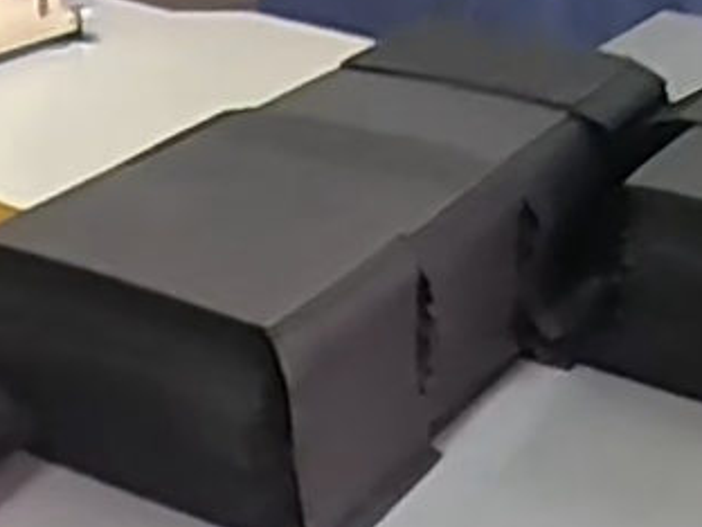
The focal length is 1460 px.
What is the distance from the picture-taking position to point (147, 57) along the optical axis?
5.164 feet

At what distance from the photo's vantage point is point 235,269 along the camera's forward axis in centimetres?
92.7

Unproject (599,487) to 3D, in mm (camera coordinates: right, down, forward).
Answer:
(159, 143, 937)

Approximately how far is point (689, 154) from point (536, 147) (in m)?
0.113

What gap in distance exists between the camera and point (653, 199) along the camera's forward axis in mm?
1006

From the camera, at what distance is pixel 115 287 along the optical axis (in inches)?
34.38

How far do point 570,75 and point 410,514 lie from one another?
46.9 centimetres

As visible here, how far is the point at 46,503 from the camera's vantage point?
3.062 feet

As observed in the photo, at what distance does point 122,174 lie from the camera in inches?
38.69

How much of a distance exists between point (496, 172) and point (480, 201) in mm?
31

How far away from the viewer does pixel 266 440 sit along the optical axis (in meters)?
0.864

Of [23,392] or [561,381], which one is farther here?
[561,381]

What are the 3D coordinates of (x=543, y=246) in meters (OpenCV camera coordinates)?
(0.143, -0.013, 1.087)

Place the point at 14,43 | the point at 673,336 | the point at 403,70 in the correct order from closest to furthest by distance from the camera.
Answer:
1. the point at 673,336
2. the point at 403,70
3. the point at 14,43

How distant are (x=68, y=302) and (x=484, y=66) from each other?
0.510 metres

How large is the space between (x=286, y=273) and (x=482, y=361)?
194mm

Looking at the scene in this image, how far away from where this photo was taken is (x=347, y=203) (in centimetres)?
96.3

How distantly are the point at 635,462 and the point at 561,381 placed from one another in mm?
127

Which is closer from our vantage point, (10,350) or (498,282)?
(10,350)

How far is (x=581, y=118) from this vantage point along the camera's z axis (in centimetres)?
116.6

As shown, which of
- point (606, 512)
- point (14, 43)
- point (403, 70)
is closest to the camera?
point (606, 512)

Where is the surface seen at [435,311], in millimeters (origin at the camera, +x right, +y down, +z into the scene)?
(55, 32, 953)

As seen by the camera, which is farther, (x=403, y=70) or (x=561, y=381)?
(x=403, y=70)
